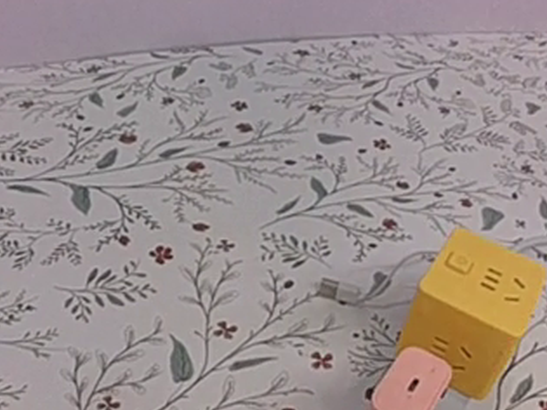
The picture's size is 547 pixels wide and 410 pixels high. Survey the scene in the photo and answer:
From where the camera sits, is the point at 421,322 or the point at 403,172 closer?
the point at 421,322

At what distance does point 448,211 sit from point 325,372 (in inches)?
7.63

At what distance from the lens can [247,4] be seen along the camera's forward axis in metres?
0.654

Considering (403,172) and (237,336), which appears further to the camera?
(403,172)

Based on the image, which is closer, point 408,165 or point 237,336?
point 237,336

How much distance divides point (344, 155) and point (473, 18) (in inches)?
15.29

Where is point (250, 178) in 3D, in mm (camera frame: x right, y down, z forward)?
(-18, -22, 484)

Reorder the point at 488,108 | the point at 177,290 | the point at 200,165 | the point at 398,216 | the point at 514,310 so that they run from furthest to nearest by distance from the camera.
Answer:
the point at 488,108
the point at 200,165
the point at 398,216
the point at 177,290
the point at 514,310

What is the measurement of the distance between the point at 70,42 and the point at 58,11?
0.040m

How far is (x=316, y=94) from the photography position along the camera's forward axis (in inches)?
23.54

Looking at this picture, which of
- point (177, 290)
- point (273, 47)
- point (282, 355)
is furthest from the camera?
point (273, 47)

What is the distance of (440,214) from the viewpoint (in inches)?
18.30

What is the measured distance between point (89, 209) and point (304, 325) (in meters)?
0.189

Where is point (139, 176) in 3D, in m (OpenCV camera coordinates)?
(-0.109, -0.023, 0.476)

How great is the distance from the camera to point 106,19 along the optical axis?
0.611 metres

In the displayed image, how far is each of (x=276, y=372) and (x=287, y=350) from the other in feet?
0.060

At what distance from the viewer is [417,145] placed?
0.539m

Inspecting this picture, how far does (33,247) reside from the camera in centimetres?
40.2

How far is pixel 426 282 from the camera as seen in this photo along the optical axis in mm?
287

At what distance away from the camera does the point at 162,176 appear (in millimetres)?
478

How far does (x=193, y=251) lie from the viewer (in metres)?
0.415

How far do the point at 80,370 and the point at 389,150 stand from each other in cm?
33.2

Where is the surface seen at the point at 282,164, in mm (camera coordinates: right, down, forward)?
(7, -34, 501)
